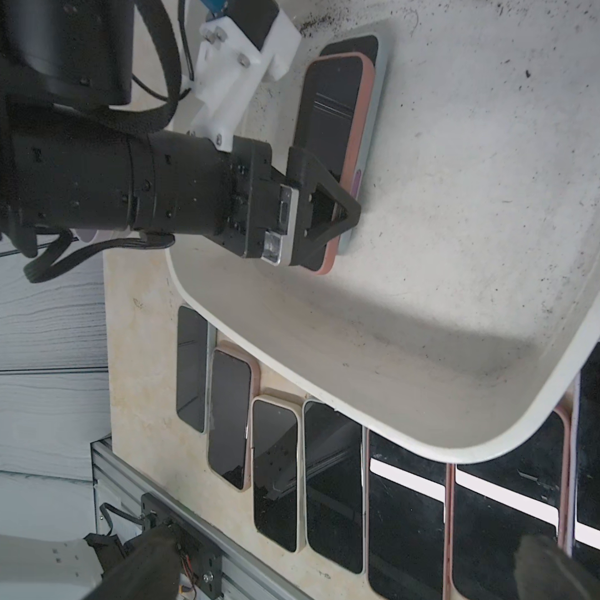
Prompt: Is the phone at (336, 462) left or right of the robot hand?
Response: left

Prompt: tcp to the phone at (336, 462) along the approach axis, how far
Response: 200 millimeters

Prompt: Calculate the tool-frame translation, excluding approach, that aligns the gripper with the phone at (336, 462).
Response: 15 millimeters to the left and 177 millimeters down

